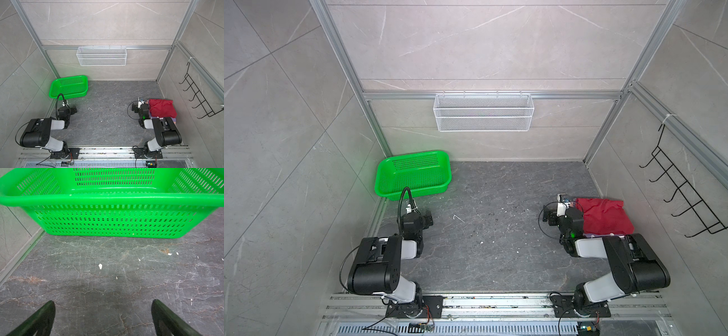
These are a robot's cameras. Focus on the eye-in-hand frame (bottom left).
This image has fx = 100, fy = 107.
What is the separation between the fingertips and the green perforated plastic basket at [114, 198]? around 109mm
